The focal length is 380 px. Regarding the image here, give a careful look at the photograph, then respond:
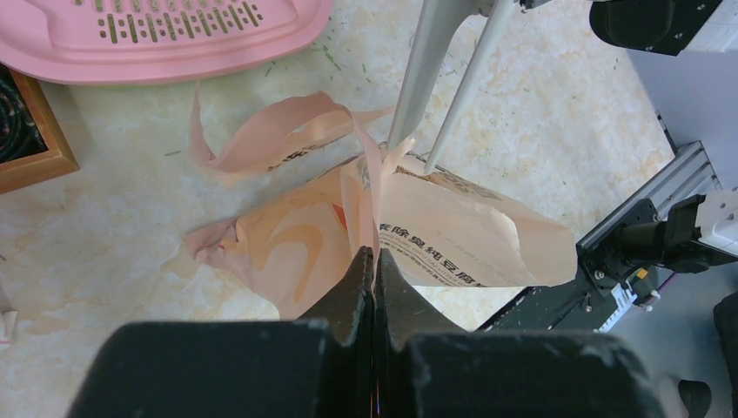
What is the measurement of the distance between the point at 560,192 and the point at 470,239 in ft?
1.427

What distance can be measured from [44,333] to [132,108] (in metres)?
0.209

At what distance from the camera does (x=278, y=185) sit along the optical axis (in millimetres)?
397

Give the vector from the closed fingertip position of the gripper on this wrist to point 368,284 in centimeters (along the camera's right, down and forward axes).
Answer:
(-0.2, 0.2, -4.2)

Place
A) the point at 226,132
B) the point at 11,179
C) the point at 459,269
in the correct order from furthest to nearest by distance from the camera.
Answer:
the point at 226,132 > the point at 11,179 > the point at 459,269

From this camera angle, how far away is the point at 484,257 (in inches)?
7.68

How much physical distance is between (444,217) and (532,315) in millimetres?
393

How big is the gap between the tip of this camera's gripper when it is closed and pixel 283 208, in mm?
233

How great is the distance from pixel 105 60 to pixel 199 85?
110 millimetres

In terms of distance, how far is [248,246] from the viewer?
35.5cm

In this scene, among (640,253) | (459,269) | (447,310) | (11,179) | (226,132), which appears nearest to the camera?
(459,269)

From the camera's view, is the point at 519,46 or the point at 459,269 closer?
the point at 459,269

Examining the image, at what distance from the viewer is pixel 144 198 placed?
1.145 ft

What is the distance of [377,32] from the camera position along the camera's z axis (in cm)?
47.1

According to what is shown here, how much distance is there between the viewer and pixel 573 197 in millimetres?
566

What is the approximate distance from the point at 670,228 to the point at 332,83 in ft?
1.570

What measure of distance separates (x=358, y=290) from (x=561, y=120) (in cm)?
58.3

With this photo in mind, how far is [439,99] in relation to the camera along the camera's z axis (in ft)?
1.618

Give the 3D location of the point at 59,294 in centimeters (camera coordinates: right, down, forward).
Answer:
(-26.8, 7.3, 31.6)

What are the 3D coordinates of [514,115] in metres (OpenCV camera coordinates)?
(0.202, -0.135, 0.542)

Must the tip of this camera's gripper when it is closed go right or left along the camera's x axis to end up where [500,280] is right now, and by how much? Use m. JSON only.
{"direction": "right", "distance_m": 0.069}

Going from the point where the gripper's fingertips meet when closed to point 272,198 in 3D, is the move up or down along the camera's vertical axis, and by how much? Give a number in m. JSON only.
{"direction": "up", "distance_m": 0.030}

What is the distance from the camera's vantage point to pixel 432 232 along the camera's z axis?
0.617 ft

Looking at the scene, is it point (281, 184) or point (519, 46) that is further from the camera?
point (519, 46)

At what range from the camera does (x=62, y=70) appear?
0.267 m

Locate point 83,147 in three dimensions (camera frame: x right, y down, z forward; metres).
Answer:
(-0.263, -0.055, 0.336)
